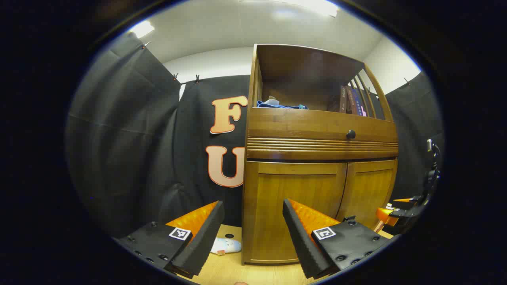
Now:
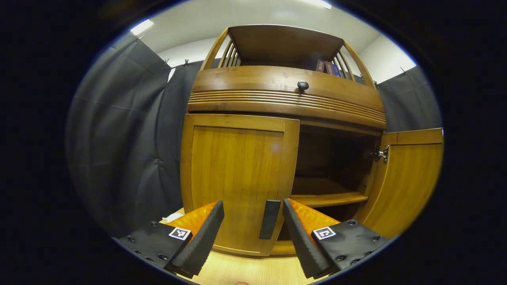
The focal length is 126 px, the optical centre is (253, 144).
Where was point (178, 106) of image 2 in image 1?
[195, 129]
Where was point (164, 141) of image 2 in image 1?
[184, 165]
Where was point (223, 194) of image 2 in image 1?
hidden
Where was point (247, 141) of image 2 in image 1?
[315, 181]
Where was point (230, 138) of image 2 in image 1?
[303, 180]
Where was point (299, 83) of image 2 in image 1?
[349, 132]
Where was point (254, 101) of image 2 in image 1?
[320, 151]
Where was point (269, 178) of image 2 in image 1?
[326, 203]
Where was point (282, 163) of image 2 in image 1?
[335, 192]
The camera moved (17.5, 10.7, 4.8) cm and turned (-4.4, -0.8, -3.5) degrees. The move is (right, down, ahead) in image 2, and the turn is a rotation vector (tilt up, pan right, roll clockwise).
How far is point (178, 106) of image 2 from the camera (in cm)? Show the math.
Match in image 1: (195, 129)
Lens distortion: too large to triangulate
Depth by eye ≈ 80.8 cm
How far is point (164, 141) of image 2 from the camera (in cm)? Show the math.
Match in image 1: (184, 165)
Lens distortion: too large to triangulate
Depth by eye ≈ 79.0 cm
